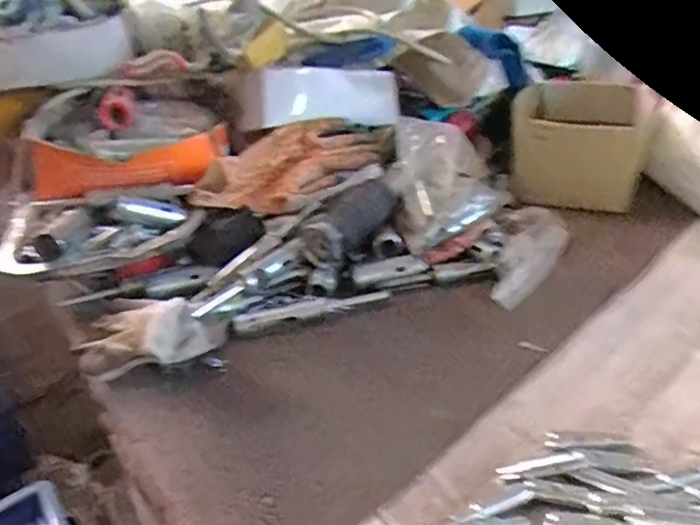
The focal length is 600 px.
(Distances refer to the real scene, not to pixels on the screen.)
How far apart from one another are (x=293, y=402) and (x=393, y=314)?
13.5 cm

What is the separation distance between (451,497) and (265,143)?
0.41 metres

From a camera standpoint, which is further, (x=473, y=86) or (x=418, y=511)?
(x=473, y=86)

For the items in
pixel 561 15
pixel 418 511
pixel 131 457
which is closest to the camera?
pixel 418 511

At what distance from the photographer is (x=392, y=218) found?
1.964ft

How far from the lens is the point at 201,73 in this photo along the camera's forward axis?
699mm

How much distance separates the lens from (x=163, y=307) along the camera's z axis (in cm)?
46.3

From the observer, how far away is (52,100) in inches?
25.97

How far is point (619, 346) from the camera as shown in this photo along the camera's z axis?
18.80 inches

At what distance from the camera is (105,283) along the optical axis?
57.2 centimetres

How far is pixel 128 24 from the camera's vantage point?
2.340ft

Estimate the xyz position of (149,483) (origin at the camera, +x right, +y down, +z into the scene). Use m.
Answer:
(-0.134, 0.148, 0.398)

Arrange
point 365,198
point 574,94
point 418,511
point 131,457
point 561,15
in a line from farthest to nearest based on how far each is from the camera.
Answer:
point 561,15 > point 574,94 > point 365,198 > point 131,457 > point 418,511

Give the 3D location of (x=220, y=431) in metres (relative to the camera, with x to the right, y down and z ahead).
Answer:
(-0.091, 0.119, 0.420)

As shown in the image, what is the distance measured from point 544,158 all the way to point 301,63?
29.1cm

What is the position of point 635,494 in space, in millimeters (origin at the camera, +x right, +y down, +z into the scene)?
(168, 136, 350)

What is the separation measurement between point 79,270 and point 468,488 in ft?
1.28

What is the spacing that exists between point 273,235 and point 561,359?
0.29m

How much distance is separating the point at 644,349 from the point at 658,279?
0.10m

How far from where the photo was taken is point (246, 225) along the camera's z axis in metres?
0.58

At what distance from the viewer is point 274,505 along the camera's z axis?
36.5cm

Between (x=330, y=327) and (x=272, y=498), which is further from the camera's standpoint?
(x=330, y=327)
